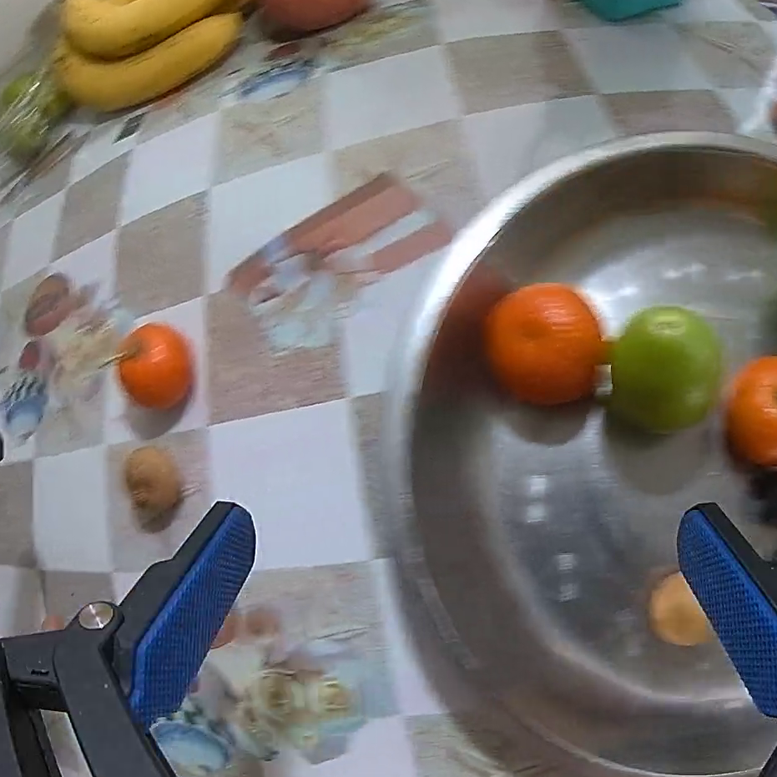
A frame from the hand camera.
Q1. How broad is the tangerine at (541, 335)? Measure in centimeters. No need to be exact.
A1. 4 cm

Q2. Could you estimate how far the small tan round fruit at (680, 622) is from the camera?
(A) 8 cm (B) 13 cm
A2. B

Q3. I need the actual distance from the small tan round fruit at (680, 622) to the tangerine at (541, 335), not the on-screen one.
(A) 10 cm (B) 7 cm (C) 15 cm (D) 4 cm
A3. A

